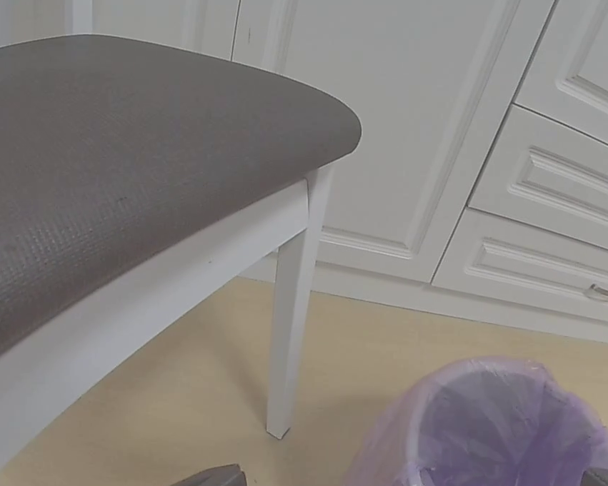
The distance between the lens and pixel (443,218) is 59.6 centimeters.
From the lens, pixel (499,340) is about 68.7 centimeters away.
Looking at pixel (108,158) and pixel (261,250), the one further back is pixel (261,250).
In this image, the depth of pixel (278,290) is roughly 33.2 centimeters.
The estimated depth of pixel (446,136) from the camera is 51.9 centimeters.
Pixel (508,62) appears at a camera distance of 43.9 centimeters.
